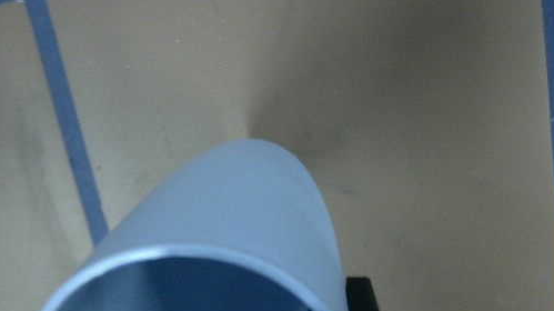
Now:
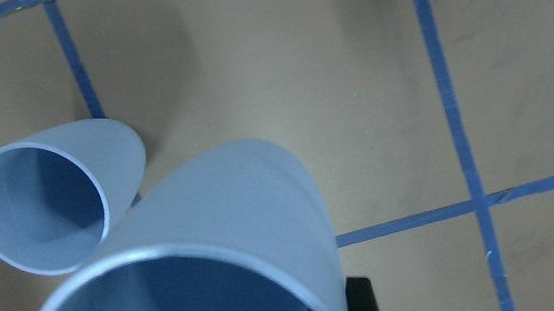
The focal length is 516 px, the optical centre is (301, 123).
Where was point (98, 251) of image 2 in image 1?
moved
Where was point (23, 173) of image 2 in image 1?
out of view
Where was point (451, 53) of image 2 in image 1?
hidden
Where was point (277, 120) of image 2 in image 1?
out of view
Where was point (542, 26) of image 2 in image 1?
hidden
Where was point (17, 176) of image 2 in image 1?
out of view
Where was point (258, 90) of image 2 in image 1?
out of view
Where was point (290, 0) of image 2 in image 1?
out of view
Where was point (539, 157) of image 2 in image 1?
out of view
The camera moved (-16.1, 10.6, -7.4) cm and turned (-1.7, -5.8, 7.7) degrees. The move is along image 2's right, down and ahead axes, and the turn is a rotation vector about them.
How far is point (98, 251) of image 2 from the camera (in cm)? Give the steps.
Match in image 1: it moved, so can't triangulate
Estimated depth ~ 12.9 cm
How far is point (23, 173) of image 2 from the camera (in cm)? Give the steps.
Match in image 1: out of view, so can't triangulate
Estimated depth ~ 32.3 cm
